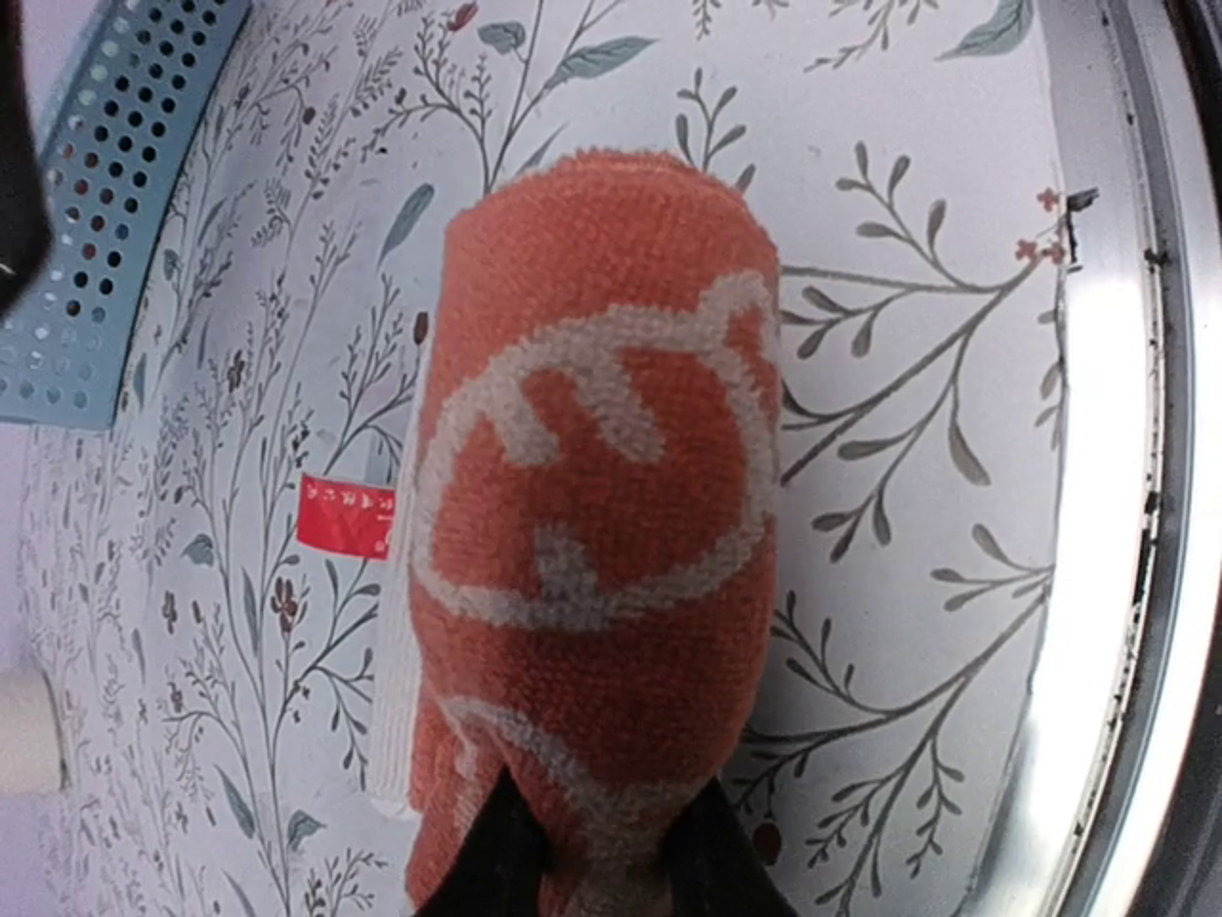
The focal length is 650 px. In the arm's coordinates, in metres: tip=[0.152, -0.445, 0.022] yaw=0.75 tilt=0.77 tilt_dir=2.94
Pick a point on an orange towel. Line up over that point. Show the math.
Orange towel: pixel (596, 514)
Spot straight below the gripper: (659, 748)
Offset right in the picture ≈ 0.014 m (as if seen from straight overhead; perspective puts the point's pixel left of the landing spot)
Offset up in the picture ≈ 0.040 m
Picture right, in the arm's axes = (cos(yaw), sin(yaw)) = (cos(0.75), sin(0.75)) = (0.732, 0.682)
Picture up, in the arm's axes = (-sin(yaw), cos(yaw)) = (-0.682, 0.732)
Move = offset right · picture right + offset up · picture up = 0.014 · (0.732, 0.682) + 0.040 · (-0.682, 0.732) = (-0.017, 0.039) m
New position = tip + move = (0.152, -0.445) + (-0.017, 0.039) = (0.135, -0.406) m
Distance to move = √((-0.017)² + 0.039²) = 0.043 m
Lined up before moving (within 0.02 m)? 0.043 ≥ 0.02, so no
